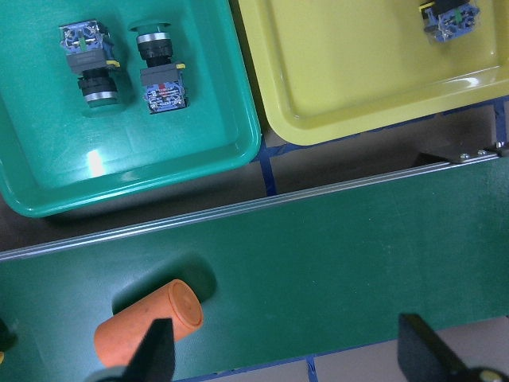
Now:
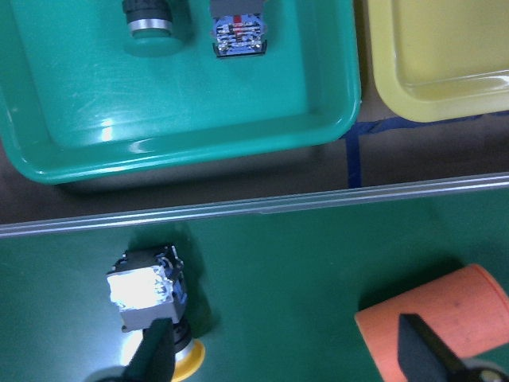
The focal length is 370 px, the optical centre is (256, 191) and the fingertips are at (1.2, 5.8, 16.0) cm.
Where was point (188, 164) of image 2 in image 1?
[142, 192]
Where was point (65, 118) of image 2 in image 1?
[46, 166]
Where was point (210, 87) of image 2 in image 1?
[152, 133]
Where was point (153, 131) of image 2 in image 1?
[113, 169]
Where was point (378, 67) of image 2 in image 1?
[267, 109]
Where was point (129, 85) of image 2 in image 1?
[91, 137]
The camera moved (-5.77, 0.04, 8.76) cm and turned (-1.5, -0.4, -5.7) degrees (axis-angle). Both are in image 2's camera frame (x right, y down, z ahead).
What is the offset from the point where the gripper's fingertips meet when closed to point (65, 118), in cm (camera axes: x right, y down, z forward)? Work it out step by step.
In image 1: (46, 166)
Lens distortion: small
Corrected for the turn = (46, 166) rotated by (1.5, 0.4, 5.7) degrees = (53, 136)
Shift in y = 136 − 118 = 18 px
Pixels from centre = 136 − 191 = -55 px
Depth = (focal length × move down − pixels from centre × move ahead) / shift = (370 × 0.04 − (-55) × 8.76) / 18 = (14.8 − (-481.8)) / 18 = 496.6 / 18 = 27.6 cm
Right of the camera = (x − centre x) × depth / focal length = (65 − 256) × 27.6 / 370 = -14.2 cm
Down from the camera = (y − centre y) × depth / focal length = (118 − 191) × 27.6 / 370 = -5.4 cm
Offset = (right, down, depth) − fingertips = (-14.2, -5.4, 27.6) − (1.2, 5.8, 16.0) = (-15.4, -11.2, 11.6) cm
Between the fingers? no
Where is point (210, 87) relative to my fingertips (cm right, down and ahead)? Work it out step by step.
In image 1: (152, 133)
Lens distortion: small
Corrected for the turn = (152, 133) rotated by (1.5, 0.4, 5.7) degrees = (161, 113)
Shift in x = 161 − 210 = -49 px
Pixels from centre = 161 − 256 = -95 px
Depth = (focal length × move right − pixels from centre × move ahead) / shift = (370 × (-5.77) − (-95) × 8.76) / (-49) = (-2134.9 − (-832.2)) / (-49) = -1302.7 / (-49) = 26.6 cm
Right of the camera = (x − centre x) × depth / focal length = (210 − 256) × 26.6 / 370 = -3.3 cm
Down from the camera = (y − centre y) × depth / focal length = (87 − 191) × 26.6 / 370 = -7.5 cm
Offset = (right, down, depth) − fingertips = (-3.3, -7.5, 26.6) − (1.2, 5.8, 16.0) = (-4.5, -13.3, 10.6) cm
Between the fingers? no
